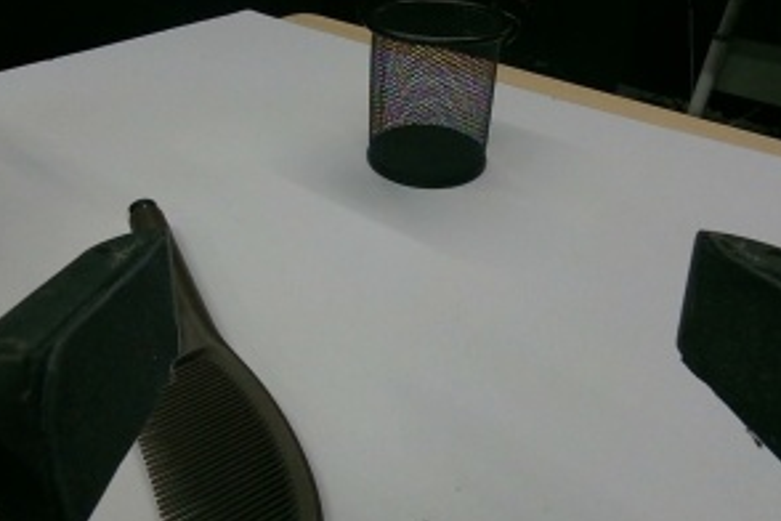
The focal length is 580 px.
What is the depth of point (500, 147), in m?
0.423
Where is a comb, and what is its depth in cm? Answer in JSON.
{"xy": [221, 450], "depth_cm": 21.0}
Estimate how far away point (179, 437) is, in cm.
21.3
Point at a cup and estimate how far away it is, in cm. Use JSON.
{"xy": [442, 51], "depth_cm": 32.2}
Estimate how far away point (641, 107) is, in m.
0.543
